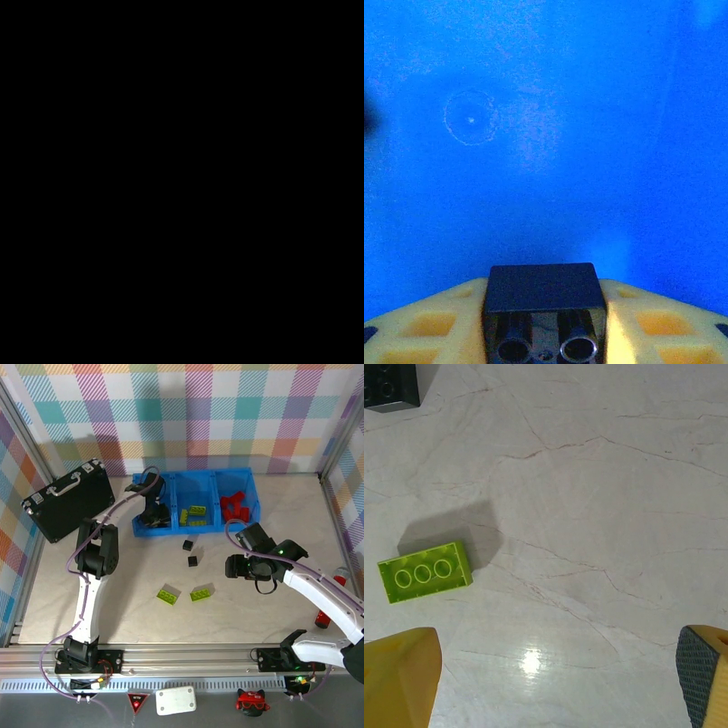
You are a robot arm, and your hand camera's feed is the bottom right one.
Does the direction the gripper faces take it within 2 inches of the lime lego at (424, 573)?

No.

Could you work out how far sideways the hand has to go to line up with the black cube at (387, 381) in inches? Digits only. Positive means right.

-4.3

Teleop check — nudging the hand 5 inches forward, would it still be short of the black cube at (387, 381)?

Yes.

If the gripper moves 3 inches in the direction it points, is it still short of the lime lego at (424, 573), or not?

Yes.

